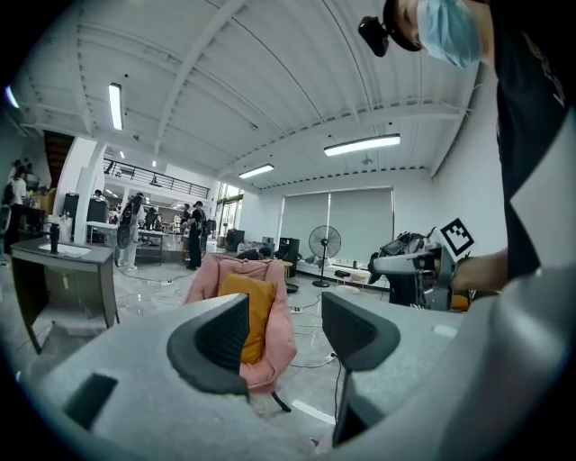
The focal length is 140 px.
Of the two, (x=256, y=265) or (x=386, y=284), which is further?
(x=386, y=284)

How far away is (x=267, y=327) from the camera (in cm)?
65.0

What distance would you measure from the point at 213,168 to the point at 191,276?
10.480 feet

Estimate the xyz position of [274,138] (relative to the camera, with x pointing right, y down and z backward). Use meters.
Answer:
(-0.261, -1.714, -2.355)

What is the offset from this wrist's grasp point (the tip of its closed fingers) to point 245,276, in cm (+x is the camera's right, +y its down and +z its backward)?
(-30.7, 30.4, -79.4)

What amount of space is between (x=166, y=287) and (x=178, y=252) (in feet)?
6.540

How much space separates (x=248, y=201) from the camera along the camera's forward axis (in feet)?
19.280

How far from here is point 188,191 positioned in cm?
528.9

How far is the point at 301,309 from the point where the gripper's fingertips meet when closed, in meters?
2.194

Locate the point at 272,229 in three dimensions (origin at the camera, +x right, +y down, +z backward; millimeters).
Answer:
(-562, 99, -4948)

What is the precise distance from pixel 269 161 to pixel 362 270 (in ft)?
12.194

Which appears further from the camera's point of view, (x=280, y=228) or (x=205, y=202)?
(x=205, y=202)

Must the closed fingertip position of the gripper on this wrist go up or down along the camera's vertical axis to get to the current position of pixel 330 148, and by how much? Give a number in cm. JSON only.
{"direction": "up", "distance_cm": 133.5}

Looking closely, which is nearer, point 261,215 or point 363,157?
point 363,157

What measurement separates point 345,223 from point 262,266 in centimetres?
323.1

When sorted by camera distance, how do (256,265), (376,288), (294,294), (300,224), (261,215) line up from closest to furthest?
(256,265) < (294,294) < (376,288) < (300,224) < (261,215)

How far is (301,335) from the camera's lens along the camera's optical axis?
127.9 cm

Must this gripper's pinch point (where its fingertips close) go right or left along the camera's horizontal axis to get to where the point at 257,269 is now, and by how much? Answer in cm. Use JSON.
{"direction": "left", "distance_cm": 24.1}

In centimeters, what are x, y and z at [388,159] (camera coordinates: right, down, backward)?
(225.2, -149.1, -244.0)

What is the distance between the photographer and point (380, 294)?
247.6cm

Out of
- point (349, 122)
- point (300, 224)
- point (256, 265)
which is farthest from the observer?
point (300, 224)

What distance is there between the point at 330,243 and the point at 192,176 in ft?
21.509

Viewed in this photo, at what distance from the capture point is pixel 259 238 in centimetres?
523.5

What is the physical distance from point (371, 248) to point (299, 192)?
2.809 metres

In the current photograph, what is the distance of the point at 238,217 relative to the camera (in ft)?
18.454

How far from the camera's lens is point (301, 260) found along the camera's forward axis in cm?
411.0

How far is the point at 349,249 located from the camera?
11.614 feet
